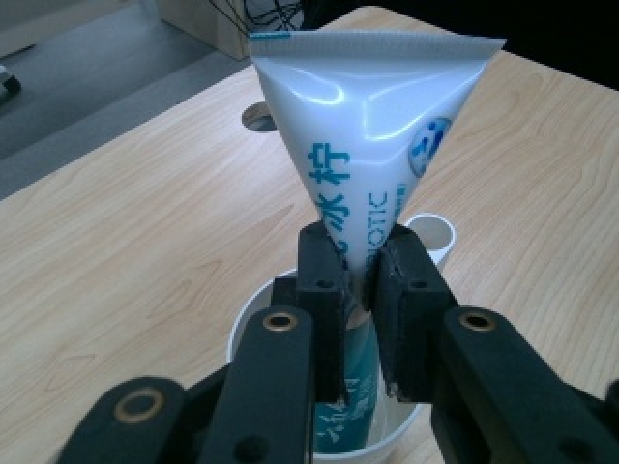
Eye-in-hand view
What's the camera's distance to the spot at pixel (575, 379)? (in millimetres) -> 235 millimetres
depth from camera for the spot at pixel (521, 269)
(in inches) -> 11.1 inches
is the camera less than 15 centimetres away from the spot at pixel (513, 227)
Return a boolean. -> False
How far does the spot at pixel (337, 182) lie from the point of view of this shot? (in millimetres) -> 84 millimetres
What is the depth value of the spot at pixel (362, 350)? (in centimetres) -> 10.4 centimetres
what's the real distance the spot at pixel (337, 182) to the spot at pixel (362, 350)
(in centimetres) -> 4.5 centimetres
